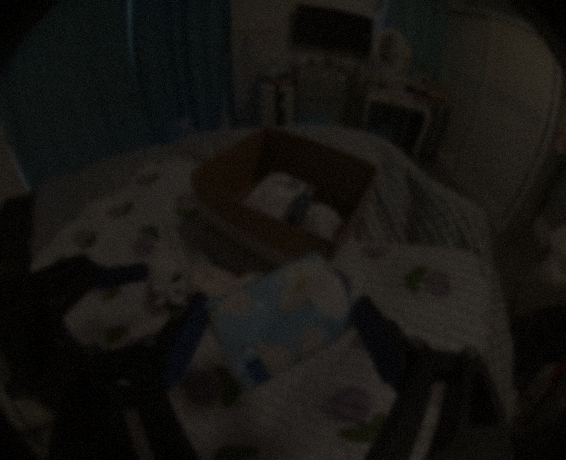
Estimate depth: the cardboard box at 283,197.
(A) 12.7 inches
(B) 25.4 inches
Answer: (A) 12.7 inches
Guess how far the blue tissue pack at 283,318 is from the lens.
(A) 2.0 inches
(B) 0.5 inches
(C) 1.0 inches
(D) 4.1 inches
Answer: (D) 4.1 inches
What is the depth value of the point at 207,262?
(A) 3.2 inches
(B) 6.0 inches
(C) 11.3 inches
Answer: (C) 11.3 inches
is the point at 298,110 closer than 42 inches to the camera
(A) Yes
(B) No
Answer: (B) No
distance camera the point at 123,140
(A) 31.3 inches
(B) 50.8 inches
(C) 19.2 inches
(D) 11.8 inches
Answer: (B) 50.8 inches
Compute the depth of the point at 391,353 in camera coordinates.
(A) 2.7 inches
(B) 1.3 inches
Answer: (A) 2.7 inches
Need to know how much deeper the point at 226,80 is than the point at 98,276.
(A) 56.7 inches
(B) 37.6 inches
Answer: (A) 56.7 inches
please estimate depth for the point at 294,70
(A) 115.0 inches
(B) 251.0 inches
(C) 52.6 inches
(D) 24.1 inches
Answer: (C) 52.6 inches
